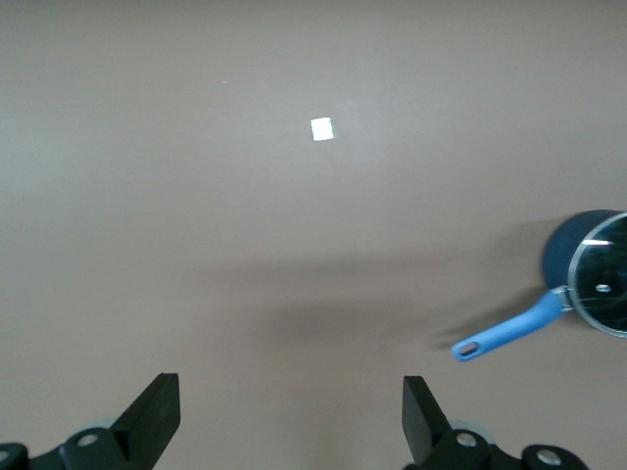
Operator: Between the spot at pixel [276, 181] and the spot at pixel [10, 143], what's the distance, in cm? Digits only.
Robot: 42.1
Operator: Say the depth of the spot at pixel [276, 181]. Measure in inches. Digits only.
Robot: 22.7
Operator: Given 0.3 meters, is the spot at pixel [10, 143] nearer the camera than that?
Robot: No.
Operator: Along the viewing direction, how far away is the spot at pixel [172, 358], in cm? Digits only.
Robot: 62.6
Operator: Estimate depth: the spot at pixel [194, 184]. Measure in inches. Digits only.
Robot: 22.9
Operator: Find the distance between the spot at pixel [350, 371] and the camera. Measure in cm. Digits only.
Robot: 61.5
